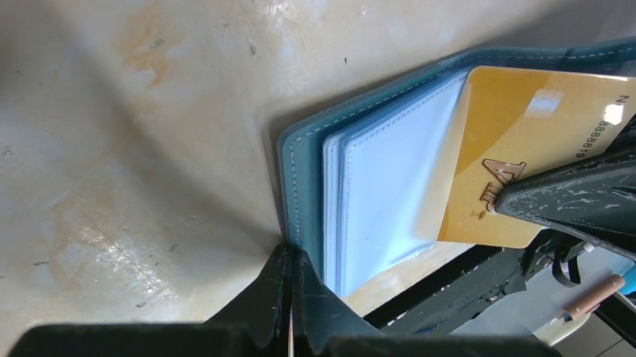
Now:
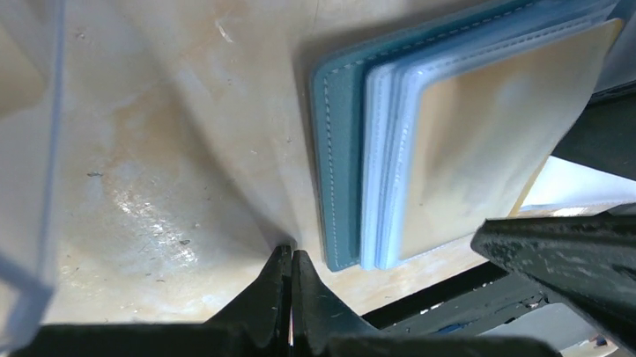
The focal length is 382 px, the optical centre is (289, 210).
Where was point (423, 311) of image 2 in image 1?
[390, 323]
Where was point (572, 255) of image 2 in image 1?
moved
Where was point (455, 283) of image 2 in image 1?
[415, 292]
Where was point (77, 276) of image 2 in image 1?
hidden
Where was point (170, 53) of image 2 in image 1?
[95, 152]
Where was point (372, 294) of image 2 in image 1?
hidden
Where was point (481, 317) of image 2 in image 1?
[447, 318]
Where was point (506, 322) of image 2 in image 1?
[473, 317]
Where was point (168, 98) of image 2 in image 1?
[100, 188]
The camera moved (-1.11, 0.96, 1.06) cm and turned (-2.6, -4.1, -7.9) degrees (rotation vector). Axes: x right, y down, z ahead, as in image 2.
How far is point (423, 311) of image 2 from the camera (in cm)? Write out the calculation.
Match in image 1: (390, 323)
Lens distortion: small
With the camera's turn undone = (390, 323) rotated by (2.6, 4.1, 7.9) degrees = (403, 321)
Shift in x = 403 - 423 = -20 px
Pixels from centre = 403 - 289 = 114 px
Depth = (focal length × move right - pixels from centre × move ahead) / shift = (382 × (-1.11) - 114 × 1.06) / (-20) = (-424.02 - 120.84) / (-20) = -544.86 / (-20) = 27.2 cm
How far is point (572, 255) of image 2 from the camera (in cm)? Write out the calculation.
Match in image 1: it moved, so can't triangulate
Depth ≈ 9.0 cm
